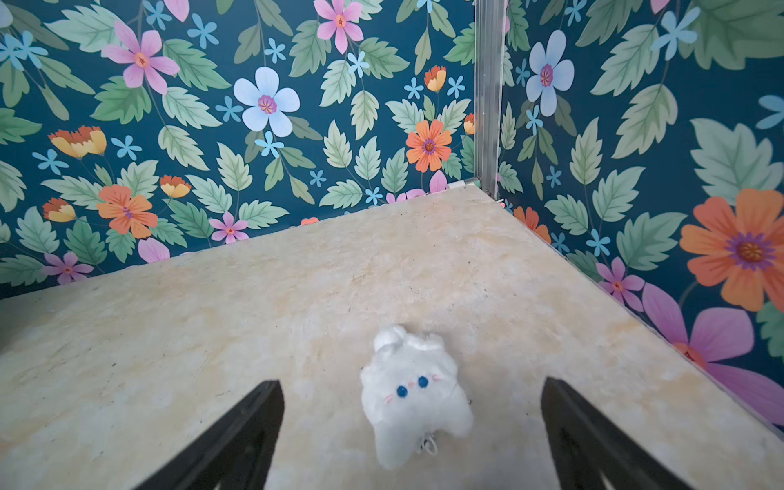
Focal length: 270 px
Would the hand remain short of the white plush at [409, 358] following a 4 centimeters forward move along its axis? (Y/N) Y
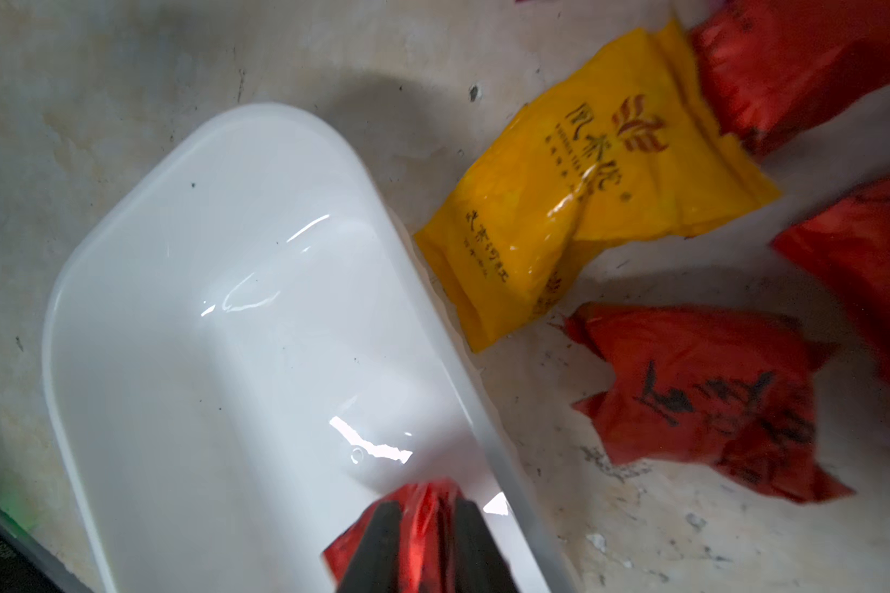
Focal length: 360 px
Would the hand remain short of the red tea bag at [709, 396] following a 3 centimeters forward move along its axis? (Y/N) N
